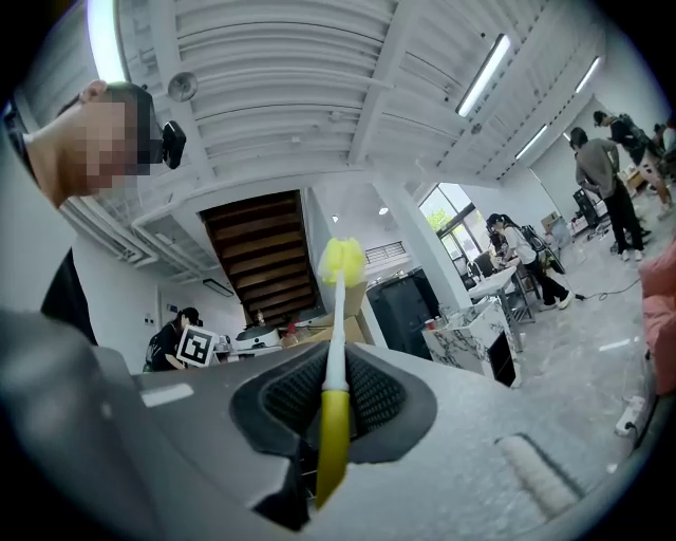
What distance is pixel <194, 299> from the camera at? I need it in m. 2.57 m
What's the range from the camera to pixel <324, 300>? I need it in m. 2.96 m
From the camera, how far is pixel <287, 296>? I need it in m. 2.70 m
Which one is closer up, pixel <216, 297> or pixel <364, 298>? pixel <364, 298>
